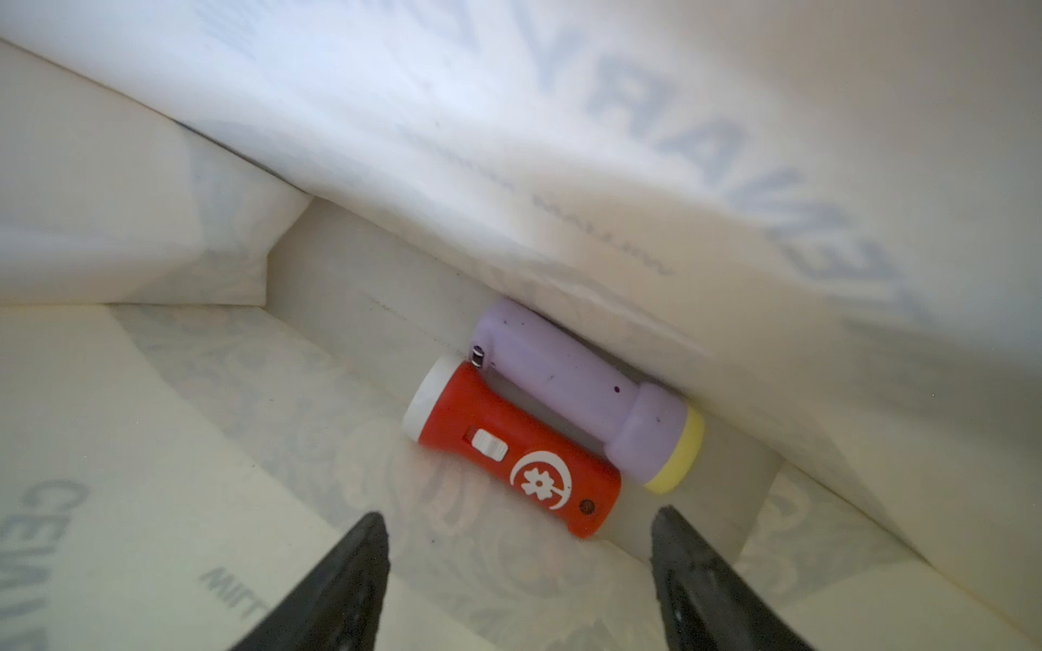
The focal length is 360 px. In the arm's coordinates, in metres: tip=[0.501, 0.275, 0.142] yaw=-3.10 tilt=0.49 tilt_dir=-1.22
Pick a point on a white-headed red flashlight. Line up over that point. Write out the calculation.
White-headed red flashlight: at (509, 455)
Going straight down, the gripper lands at: (550, 427)
Error right in the image ≈ -0.020 m
Error up in the image ≈ -0.011 m
Image right, in the arm's axes = (cos(yaw), sin(yaw)) = (cos(-3.10), sin(-3.10)) = (-0.999, -0.042)
Image up, in the arm's axes = (-sin(yaw), cos(yaw)) = (0.042, -0.999)
Move = error right × image right + error up × image up = -0.020 × (-0.999, -0.042) + (-0.011) × (0.042, -0.999) = (0.020, 0.012) m
Target = tip + move = (0.501, 0.275) + (0.020, 0.012) = (0.521, 0.287) m
Length of the move = √(0.020² + 0.012²) = 0.023 m
Lined up before moving (within 0.02 m)? 0.023 ≥ 0.02, so no
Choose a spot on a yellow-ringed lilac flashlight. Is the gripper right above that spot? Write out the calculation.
Yellow-ringed lilac flashlight: at (586, 395)
Going straight down, the gripper lands at: (550, 427)
Error right in the image ≈ 0.018 m
Error up in the image ≈ 0.018 m
Image right, in the arm's axes = (cos(yaw), sin(yaw)) = (cos(-3.10), sin(-3.10)) = (-0.999, -0.042)
Image up, in the arm's axes = (-sin(yaw), cos(yaw)) = (0.042, -0.999)
Move = error right × image right + error up × image up = 0.018 × (-0.999, -0.042) + 0.018 × (0.042, -0.999) = (-0.017, -0.019) m
Target = tip + move = (0.501, 0.275) + (-0.017, -0.019) = (0.484, 0.256) m
Length of the move = √((-0.017)² + (-0.019)²) = 0.025 m
Lined up (within 0.02 m)? 0.025 ≥ 0.02, so no
